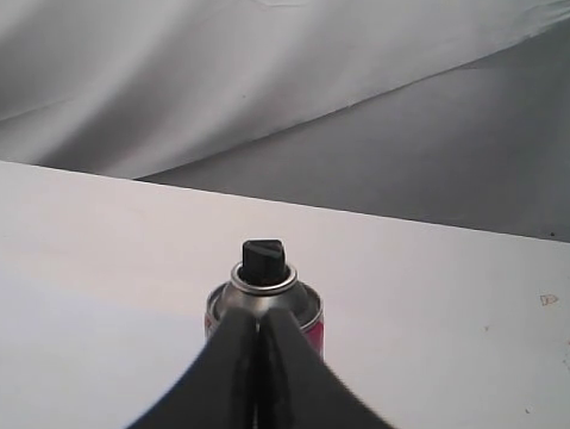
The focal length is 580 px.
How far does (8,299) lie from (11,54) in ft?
2.245

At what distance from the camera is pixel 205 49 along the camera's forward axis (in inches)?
37.20

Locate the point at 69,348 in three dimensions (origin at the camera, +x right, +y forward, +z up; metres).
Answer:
(-0.169, 0.452, -0.105)

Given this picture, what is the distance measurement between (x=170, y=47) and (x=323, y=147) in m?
0.299

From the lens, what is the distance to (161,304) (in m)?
0.513

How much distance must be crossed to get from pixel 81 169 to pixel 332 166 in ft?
1.581

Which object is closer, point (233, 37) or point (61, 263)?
point (61, 263)

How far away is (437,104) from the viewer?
911 mm

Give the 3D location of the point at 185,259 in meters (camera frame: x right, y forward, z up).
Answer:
(-0.102, 0.593, -0.046)

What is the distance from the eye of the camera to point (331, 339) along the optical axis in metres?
0.477

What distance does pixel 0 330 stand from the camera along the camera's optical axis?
471 millimetres

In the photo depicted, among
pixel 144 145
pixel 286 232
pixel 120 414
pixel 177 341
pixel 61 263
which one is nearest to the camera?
pixel 120 414

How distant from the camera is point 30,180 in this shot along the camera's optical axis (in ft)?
2.588

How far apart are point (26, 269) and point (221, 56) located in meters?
0.512

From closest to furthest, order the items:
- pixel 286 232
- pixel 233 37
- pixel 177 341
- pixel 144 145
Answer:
pixel 177 341
pixel 286 232
pixel 233 37
pixel 144 145

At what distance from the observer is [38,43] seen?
1.016 meters

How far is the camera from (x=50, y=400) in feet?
1.307

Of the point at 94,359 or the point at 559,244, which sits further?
the point at 559,244

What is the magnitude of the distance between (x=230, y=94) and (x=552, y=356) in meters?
0.658

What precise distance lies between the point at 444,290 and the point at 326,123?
472 mm

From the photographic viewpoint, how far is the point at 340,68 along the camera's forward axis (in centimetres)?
91.7

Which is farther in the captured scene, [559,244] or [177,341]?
[559,244]

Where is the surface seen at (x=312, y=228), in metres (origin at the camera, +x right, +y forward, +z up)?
(0.031, 0.668, -0.016)
